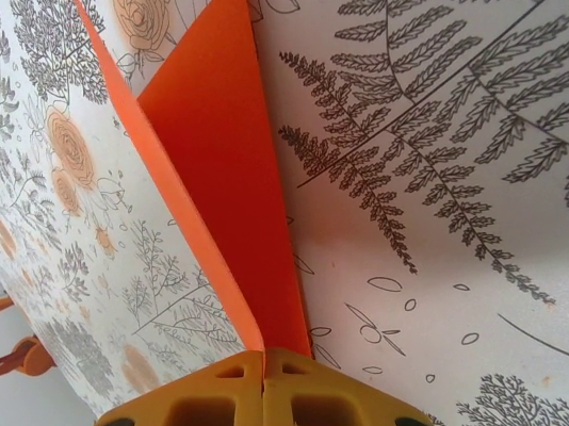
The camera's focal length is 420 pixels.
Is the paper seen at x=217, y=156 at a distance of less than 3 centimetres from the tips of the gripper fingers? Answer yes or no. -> No
